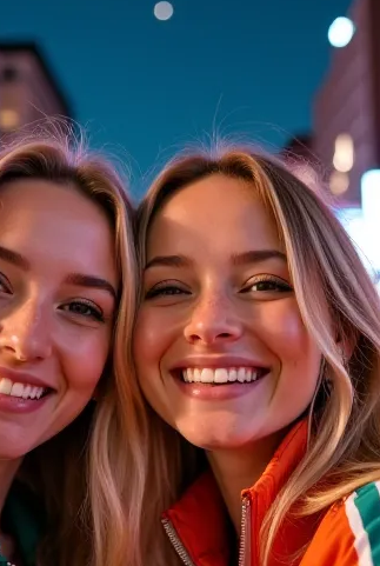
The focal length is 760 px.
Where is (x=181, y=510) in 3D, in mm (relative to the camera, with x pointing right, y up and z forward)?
(-26, -680, 2284)

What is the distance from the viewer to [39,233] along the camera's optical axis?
7.13 ft

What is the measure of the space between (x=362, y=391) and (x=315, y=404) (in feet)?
0.54

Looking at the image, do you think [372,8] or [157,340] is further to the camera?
[372,8]

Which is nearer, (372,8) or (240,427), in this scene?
(240,427)

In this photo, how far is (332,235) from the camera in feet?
7.65

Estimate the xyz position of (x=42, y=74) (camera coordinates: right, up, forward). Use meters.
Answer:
(-12.95, 18.28, 66.64)

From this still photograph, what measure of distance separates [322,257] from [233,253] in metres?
0.26

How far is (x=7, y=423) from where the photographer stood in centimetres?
203

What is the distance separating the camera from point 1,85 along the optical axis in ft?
197

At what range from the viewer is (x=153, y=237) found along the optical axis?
2.42 meters

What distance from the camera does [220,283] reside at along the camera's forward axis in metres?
2.24

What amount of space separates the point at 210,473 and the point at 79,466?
43cm

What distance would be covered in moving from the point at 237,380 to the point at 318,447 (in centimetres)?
29

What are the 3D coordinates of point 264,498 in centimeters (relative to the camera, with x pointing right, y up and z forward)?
(19, -56, 200)

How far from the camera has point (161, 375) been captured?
7.54 ft

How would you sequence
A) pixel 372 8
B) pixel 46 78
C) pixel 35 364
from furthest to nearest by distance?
pixel 46 78, pixel 372 8, pixel 35 364

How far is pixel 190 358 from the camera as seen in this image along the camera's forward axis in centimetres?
221

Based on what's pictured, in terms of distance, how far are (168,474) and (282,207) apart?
95 centimetres

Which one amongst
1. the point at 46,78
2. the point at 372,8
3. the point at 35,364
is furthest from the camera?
the point at 46,78

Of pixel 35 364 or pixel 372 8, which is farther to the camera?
pixel 372 8

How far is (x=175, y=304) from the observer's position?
7.61ft

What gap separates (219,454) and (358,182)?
5759 cm
